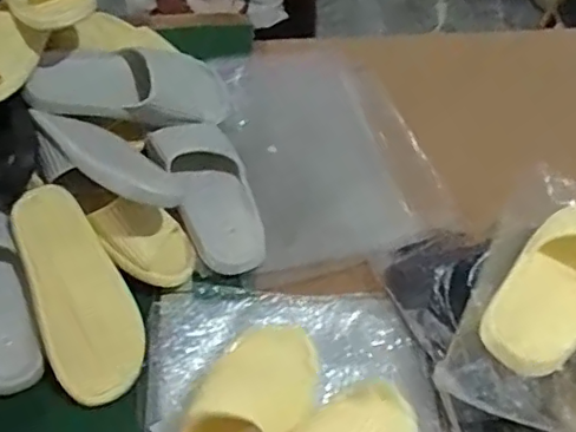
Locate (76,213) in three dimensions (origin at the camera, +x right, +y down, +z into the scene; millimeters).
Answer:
(-242, -3, 755)

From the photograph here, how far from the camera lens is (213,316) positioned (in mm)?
755

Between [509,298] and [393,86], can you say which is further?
[393,86]

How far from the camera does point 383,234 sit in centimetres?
83.3

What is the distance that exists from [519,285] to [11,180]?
1.852ft

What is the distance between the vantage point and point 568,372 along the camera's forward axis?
2.029 feet

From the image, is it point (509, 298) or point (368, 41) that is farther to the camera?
point (368, 41)

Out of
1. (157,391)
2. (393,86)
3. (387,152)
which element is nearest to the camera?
(157,391)

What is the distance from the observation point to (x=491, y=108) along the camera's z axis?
0.978 meters

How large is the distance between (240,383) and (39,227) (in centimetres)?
30.3

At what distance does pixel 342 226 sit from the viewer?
846 millimetres

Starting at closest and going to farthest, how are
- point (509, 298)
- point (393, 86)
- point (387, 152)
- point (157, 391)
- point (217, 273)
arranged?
point (509, 298)
point (157, 391)
point (217, 273)
point (387, 152)
point (393, 86)

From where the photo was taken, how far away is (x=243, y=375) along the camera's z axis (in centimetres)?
62.4

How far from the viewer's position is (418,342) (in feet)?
2.390

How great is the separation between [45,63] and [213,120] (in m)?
0.226

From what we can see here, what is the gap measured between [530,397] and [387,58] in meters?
0.573

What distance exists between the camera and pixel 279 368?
613 mm

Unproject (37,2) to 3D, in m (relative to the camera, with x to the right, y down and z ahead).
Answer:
(-0.305, -0.259, 0.803)

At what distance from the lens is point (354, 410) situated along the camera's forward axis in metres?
0.560

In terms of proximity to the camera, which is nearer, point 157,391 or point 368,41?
point 157,391

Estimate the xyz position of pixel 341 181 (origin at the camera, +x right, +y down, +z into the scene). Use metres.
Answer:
(0.071, -0.046, 0.881)

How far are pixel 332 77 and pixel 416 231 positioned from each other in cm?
28.1

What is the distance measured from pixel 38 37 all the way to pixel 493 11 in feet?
5.122
